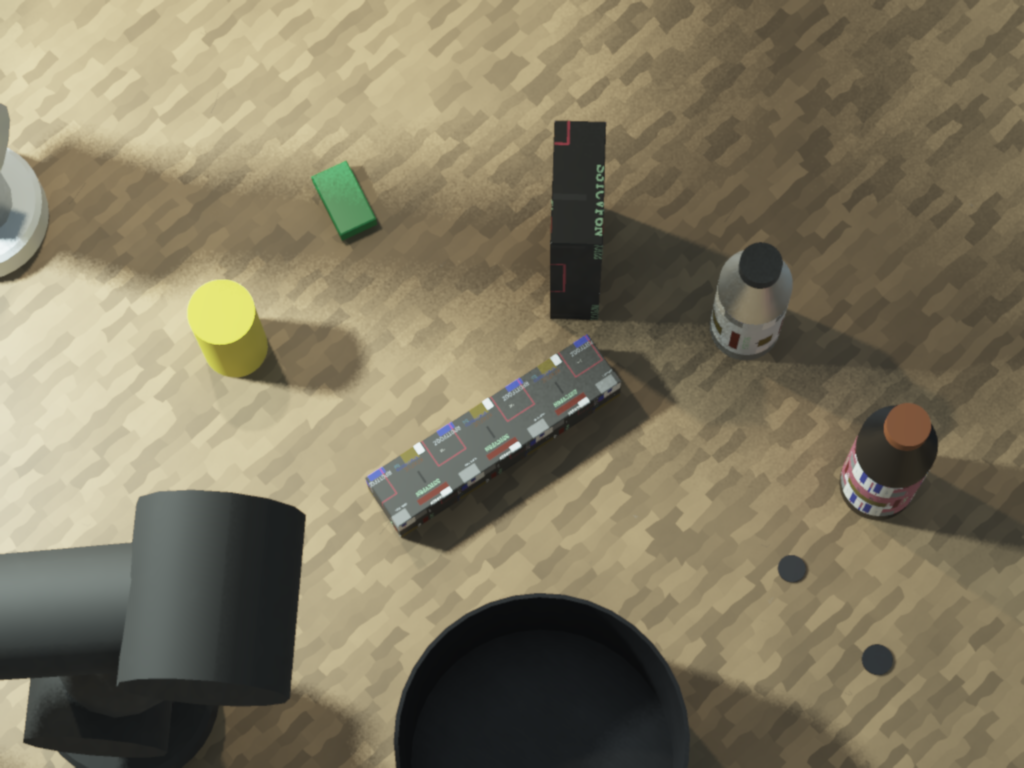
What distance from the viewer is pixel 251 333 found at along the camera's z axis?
5.994 feet

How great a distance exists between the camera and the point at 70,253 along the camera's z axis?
6.314 ft

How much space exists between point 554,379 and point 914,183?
0.323 m

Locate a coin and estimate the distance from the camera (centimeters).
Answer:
(791, 568), 184.9 centimeters

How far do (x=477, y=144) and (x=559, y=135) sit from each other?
0.647 feet

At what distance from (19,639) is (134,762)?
0.371 metres

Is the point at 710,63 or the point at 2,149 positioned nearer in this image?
the point at 2,149

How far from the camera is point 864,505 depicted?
1.829 metres

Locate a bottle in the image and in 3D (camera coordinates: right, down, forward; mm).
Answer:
[751,302], at (168, -57, 1779)

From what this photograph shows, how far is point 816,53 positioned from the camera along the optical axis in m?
1.960

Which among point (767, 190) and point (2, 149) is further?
point (767, 190)

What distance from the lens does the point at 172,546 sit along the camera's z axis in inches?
54.83

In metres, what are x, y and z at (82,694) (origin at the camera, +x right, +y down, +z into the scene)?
(-0.278, 0.201, 1.635)

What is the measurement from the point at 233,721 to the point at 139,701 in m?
0.254

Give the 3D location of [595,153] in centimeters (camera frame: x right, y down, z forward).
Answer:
(5.8, -16.0, 175.2)

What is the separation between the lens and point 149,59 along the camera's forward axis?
1.966 m

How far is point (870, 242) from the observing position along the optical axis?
191.8 cm

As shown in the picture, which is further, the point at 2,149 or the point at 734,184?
the point at 734,184

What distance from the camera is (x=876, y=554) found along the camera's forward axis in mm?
1853
